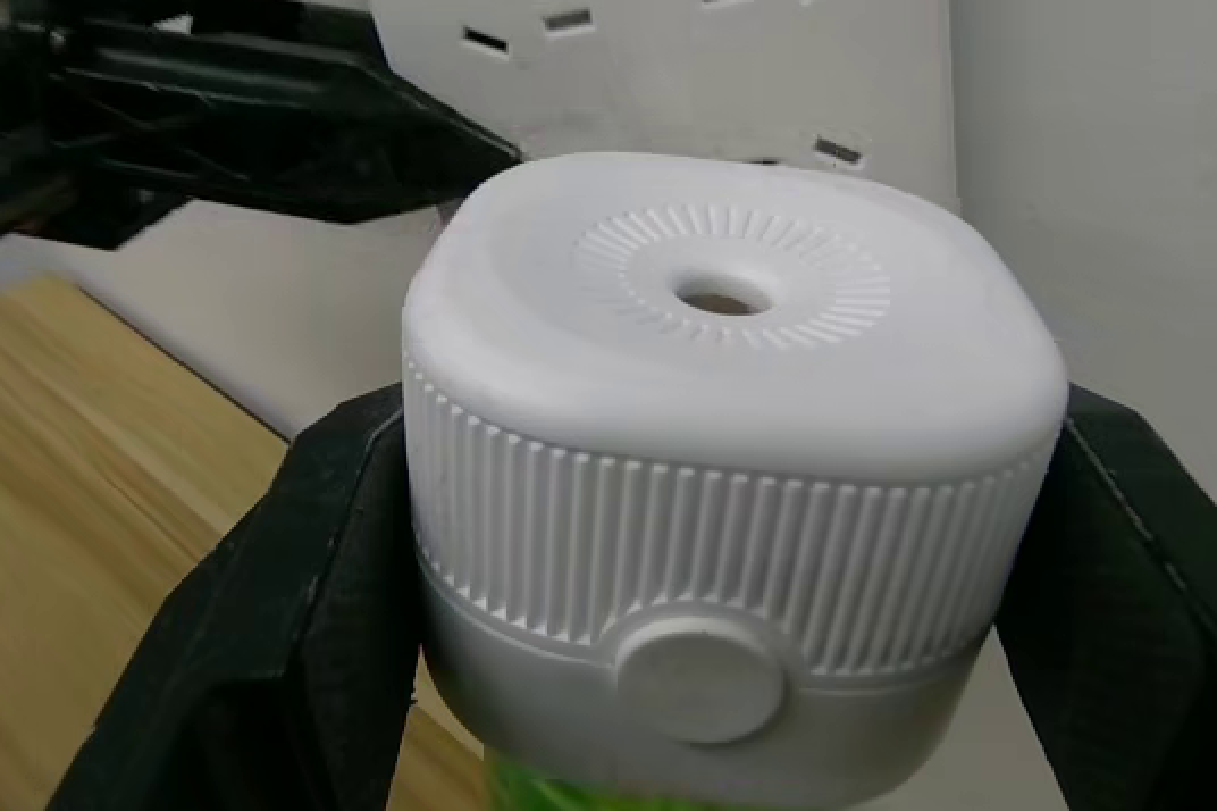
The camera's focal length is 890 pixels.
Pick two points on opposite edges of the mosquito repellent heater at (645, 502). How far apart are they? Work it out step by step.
Real span ≈ 5.1 cm
Endpoints: (412, 502), (1034, 502)
Span in the image = 1034 - 412 = 622 px
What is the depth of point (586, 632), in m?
0.07
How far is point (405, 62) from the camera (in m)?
0.14
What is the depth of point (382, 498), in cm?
7.6
